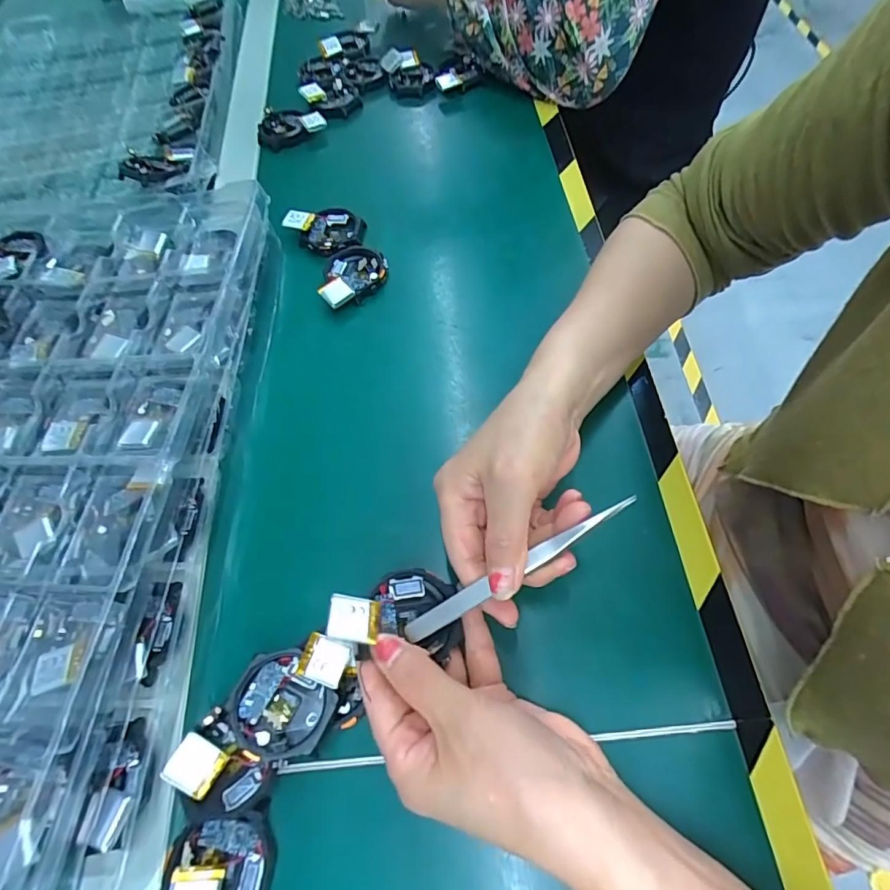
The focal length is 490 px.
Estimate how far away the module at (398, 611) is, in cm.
23.6
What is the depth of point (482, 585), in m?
0.23
